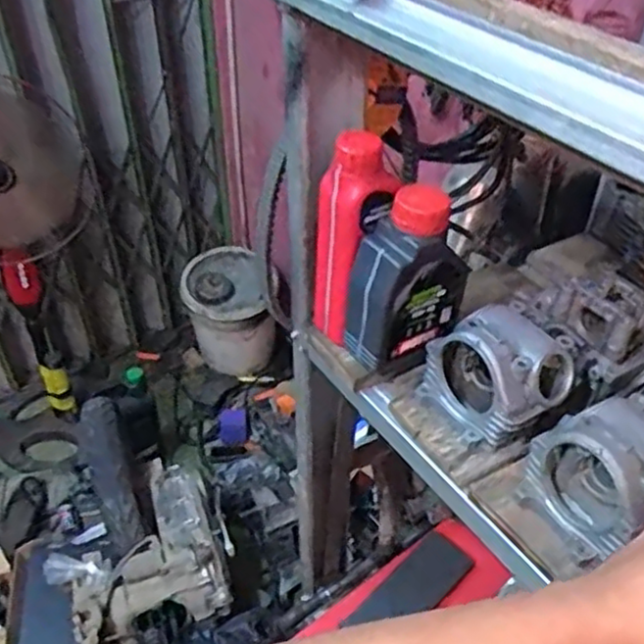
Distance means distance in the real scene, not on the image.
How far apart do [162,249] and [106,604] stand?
47.98 inches

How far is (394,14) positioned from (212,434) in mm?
1676

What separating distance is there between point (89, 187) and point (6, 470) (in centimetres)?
84.9

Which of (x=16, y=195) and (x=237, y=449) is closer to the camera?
(x=16, y=195)

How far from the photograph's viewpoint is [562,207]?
109.0 cm

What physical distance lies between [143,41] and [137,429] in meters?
0.972

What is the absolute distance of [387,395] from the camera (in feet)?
2.449

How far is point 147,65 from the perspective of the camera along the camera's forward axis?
6.113 ft

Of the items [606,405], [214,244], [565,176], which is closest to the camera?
[606,405]

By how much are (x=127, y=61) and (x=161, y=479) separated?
1.055 meters

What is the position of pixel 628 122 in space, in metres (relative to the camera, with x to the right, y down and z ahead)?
(0.160, -0.103, 0.371)

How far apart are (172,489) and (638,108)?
1.338 m

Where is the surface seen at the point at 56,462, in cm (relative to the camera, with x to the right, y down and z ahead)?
(-74.5, 39.7, 195.0)

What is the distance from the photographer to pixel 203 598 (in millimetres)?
1331

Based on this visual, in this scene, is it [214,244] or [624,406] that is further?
[214,244]

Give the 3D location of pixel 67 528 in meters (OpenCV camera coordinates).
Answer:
(-0.645, 0.526, 1.740)

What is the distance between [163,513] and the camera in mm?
1469

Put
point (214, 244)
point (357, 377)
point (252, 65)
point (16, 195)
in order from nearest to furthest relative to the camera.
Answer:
1. point (357, 377)
2. point (16, 195)
3. point (252, 65)
4. point (214, 244)

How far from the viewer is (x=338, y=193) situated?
67.3 cm

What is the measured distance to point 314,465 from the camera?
0.964m

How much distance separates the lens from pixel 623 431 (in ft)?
1.842

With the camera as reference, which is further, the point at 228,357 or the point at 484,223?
the point at 228,357

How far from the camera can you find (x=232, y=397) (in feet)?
6.940
